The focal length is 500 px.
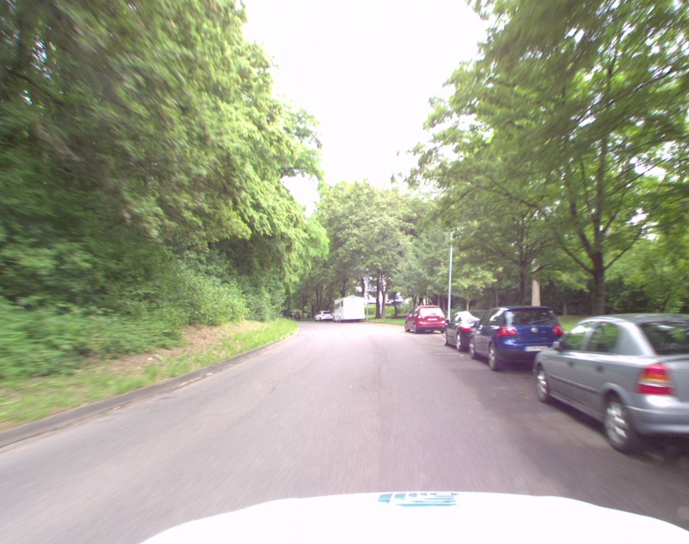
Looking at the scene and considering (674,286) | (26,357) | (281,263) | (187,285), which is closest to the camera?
(26,357)

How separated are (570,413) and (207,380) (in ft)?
24.5

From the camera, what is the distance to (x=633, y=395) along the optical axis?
4.55 m

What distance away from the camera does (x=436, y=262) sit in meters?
38.7

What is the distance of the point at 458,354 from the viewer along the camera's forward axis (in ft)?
49.0

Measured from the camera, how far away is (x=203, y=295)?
1922 cm

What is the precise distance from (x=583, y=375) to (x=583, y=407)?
1.38ft

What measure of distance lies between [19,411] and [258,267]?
24987 mm

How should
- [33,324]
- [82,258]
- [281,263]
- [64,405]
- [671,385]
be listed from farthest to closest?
[281,263], [82,258], [33,324], [64,405], [671,385]

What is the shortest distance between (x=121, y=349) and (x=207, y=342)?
5.14m

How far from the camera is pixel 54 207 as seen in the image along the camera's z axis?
11.4 metres

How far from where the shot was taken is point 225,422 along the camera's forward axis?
6.87 metres

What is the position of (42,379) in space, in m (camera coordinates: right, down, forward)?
(-4.74, 1.74, 8.68)

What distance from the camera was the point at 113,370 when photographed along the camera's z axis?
1013cm

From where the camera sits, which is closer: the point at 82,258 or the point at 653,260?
the point at 82,258

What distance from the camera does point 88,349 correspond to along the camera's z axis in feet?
34.4

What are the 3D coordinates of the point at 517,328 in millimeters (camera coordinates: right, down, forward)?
(3958, 1265, 10752)

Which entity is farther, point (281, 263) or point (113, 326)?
point (281, 263)

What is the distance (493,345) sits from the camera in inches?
440

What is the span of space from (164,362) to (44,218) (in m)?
3.76

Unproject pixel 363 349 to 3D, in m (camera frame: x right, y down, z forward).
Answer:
(0.82, 2.78, 17.93)

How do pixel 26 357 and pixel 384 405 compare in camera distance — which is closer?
pixel 384 405

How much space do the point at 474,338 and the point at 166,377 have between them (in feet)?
25.4
